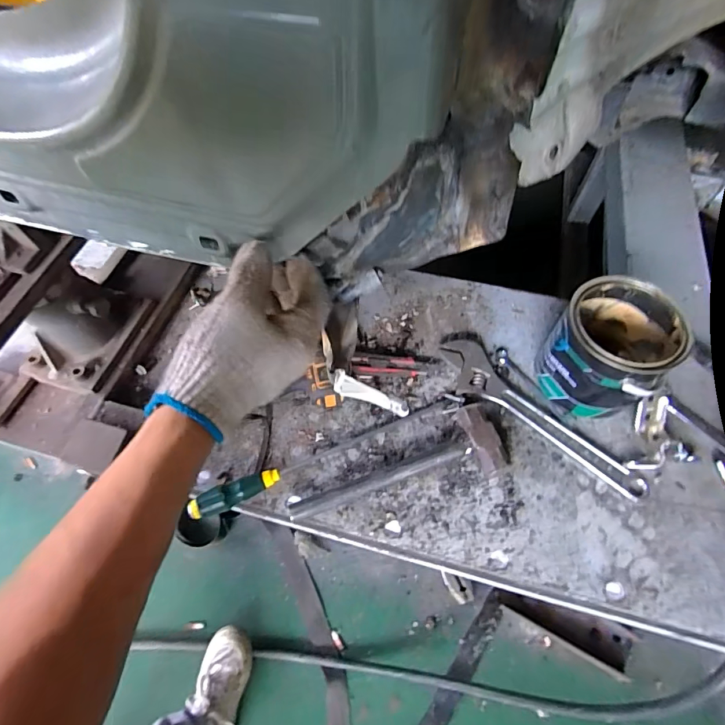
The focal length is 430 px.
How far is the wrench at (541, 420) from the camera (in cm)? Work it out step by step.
Opposite edges: (447, 339), (636, 501)
Actual size parallel to the image plane ≈ 38.1 cm
Size in the image = sqrt((636 - 447)^2 + (501 - 339)^2) = 249 px
Distance = focal length * actual size / size in the image = 430 * 38.1 / 249 = 65.8 cm
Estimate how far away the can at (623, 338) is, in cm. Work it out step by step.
Opposite edges: (549, 401), (664, 294)
Actual size parallel to the image plane ≈ 23.5 cm
Size in the image = sqrt((664 - 549)^2 + (401 - 294)^2) = 157 px
Distance = focal length * actual size / size in the image = 430 * 23.5 / 157 = 64.4 cm
